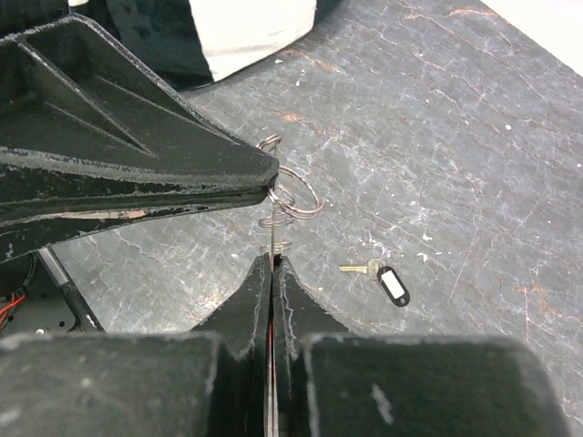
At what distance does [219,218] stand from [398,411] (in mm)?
448

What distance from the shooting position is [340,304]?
43.9cm

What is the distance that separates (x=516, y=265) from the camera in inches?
18.31

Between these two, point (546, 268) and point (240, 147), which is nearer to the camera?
point (240, 147)

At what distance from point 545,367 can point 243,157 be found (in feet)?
1.485

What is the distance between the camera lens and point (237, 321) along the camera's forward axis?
0.276 feet

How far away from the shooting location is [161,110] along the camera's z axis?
0.124 m

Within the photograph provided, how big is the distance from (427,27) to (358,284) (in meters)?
0.405

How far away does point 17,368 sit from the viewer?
31 mm

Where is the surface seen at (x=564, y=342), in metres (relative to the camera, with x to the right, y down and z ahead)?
(0.297, 0.135, 0.436)

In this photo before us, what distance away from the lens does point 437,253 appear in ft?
1.527

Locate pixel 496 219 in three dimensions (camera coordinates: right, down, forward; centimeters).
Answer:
(24.9, 0.2, 48.5)

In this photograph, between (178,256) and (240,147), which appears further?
(178,256)

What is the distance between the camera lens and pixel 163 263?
1.463ft

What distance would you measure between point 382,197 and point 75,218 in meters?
0.419

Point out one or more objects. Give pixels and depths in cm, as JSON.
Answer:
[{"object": "black tag", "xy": [389, 280], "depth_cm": 44.6}]

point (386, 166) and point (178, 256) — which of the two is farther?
point (386, 166)

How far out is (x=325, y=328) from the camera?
0.081m
